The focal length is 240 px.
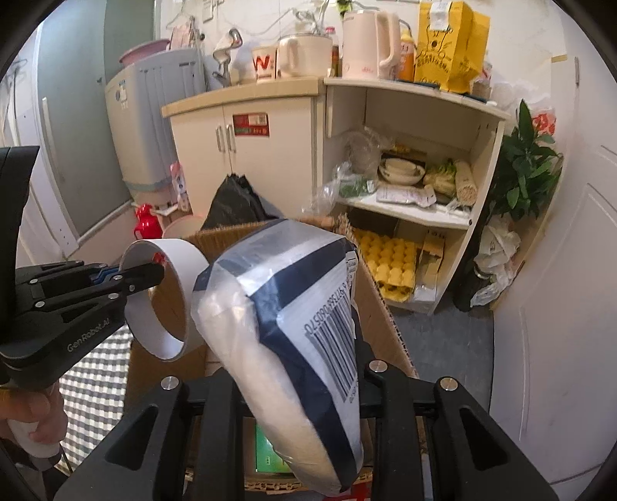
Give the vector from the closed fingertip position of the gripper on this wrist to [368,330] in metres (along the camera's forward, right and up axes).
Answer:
(0.105, 0.061, -0.037)

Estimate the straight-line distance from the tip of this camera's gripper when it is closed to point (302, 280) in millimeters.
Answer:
67

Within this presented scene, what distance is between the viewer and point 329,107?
21.48 inches

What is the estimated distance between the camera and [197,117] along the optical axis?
2.324ft

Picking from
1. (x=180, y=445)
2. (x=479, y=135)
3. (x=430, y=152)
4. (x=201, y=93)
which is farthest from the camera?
(x=201, y=93)

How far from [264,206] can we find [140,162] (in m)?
0.707

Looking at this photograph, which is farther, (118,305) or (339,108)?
(339,108)

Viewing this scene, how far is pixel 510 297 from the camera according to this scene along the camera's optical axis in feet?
2.309

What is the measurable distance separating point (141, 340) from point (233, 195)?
67.4 cm

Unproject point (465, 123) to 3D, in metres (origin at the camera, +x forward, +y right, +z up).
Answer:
(0.641, 0.589, 0.508)

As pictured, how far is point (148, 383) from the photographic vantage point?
16.2 cm

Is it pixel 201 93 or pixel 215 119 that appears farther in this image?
pixel 201 93

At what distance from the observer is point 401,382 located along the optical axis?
0.070 meters

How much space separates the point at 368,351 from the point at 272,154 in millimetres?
710

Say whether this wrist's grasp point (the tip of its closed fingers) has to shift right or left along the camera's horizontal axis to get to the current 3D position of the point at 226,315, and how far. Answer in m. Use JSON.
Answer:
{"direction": "left", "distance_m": 0.022}

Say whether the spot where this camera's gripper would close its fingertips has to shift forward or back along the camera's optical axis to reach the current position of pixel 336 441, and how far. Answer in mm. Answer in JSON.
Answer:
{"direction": "back", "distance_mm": 71}

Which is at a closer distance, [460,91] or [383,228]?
[460,91]

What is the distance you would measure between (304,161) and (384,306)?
1.865 ft

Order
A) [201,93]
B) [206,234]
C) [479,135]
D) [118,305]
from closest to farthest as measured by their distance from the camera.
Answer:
[118,305] → [206,234] → [479,135] → [201,93]

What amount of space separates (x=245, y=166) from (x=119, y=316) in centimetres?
76.0

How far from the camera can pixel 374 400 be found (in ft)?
0.226

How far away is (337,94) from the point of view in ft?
1.771

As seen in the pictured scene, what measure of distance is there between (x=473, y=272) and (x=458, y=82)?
700 millimetres

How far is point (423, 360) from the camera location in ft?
2.476

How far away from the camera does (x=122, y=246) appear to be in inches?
48.17

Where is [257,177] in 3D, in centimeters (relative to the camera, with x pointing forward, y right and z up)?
(77.1, -17.6, 27.7)

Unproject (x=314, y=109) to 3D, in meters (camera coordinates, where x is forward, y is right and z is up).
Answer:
(0.545, 0.016, 0.397)
